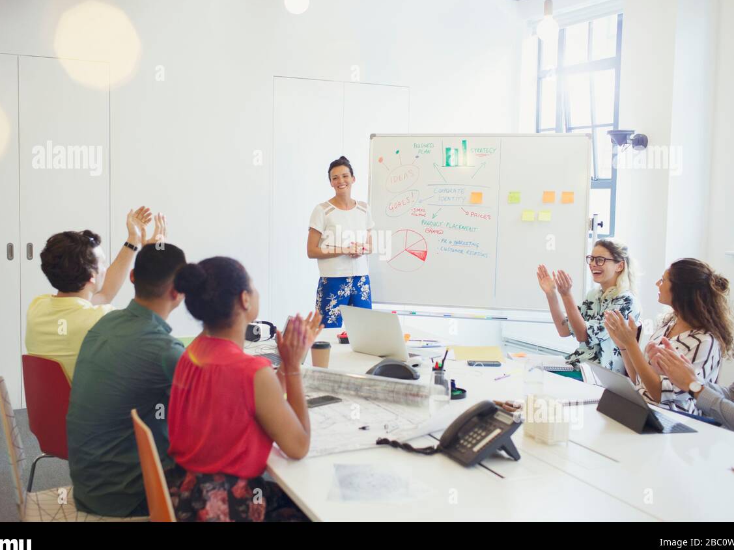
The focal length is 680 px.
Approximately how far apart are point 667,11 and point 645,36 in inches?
9.0

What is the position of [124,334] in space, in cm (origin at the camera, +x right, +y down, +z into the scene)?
(-72, 18, 201)

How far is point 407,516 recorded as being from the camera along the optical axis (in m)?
1.52

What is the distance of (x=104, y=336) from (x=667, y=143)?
13.5 feet

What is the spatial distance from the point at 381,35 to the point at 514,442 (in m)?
4.55

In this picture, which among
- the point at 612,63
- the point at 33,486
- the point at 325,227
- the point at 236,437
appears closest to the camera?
the point at 236,437

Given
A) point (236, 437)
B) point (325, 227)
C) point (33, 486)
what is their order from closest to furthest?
point (236, 437)
point (33, 486)
point (325, 227)

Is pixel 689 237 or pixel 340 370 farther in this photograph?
pixel 689 237

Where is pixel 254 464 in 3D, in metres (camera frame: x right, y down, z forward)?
(-0.30, 0.50, 1.78)

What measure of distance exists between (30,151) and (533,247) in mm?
3502

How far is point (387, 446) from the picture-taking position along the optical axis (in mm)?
1947

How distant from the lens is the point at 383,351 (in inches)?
117

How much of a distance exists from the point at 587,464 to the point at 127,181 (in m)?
4.03

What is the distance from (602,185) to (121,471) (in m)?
4.89

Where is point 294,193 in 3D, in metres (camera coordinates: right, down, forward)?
(-0.59, -0.66, 5.49)

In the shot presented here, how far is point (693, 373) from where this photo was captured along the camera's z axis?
2.37 meters

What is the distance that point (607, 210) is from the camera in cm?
583

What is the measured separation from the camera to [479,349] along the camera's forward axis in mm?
3178

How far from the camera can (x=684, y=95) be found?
4723 millimetres

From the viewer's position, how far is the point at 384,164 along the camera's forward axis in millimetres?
4875

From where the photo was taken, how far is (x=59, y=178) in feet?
15.4

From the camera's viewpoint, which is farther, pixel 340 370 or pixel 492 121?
pixel 492 121

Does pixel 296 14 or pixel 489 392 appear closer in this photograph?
pixel 489 392
